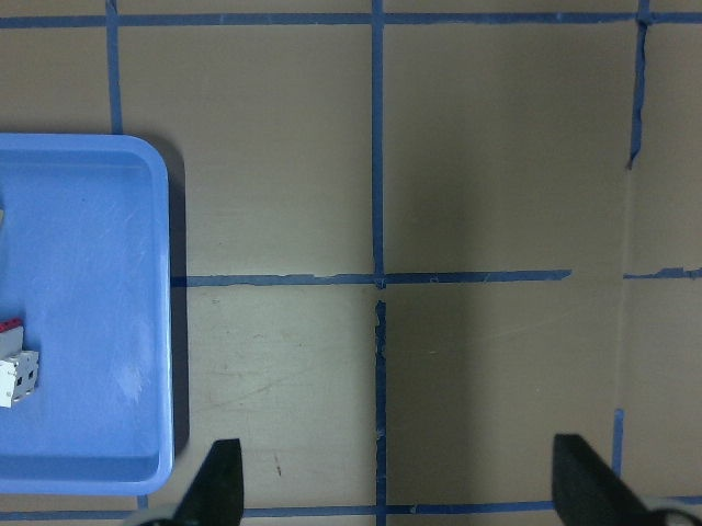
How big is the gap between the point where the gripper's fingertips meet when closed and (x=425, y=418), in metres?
0.37

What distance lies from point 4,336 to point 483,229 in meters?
0.46

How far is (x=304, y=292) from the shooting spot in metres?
0.49

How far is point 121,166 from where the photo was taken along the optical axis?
46.7 centimetres

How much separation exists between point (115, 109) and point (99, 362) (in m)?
0.24

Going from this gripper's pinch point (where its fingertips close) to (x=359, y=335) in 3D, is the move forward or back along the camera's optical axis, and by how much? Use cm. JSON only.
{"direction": "forward", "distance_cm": 33.6}

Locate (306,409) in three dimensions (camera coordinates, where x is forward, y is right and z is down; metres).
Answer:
(0.504, -0.049, 0.146)

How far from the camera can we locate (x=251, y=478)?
1.680ft

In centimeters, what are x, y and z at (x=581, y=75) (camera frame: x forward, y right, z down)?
(46.9, 20.9, -17.4)

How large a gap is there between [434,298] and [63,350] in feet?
1.19

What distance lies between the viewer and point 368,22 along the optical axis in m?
0.46

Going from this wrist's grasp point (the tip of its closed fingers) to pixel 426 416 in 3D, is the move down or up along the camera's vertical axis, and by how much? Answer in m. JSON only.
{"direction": "down", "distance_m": 0.097}

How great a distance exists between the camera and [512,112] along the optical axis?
1.549 feet

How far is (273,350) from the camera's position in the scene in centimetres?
49.6

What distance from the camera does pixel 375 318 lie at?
0.49 meters

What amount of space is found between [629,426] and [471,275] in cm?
22.9

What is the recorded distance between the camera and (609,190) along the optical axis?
0.48 metres

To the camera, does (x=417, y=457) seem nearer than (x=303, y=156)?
No

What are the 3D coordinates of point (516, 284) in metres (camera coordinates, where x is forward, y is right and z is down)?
(0.493, 0.156, 0.022)

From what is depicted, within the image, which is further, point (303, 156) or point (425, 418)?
point (425, 418)

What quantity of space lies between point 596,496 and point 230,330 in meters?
0.41

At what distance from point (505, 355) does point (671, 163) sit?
0.24 meters

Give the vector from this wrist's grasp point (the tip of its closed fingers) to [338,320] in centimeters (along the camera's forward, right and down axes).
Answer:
(33.3, -2.9, -0.2)

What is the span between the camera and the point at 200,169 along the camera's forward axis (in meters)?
0.47

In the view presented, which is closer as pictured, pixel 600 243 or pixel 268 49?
pixel 268 49
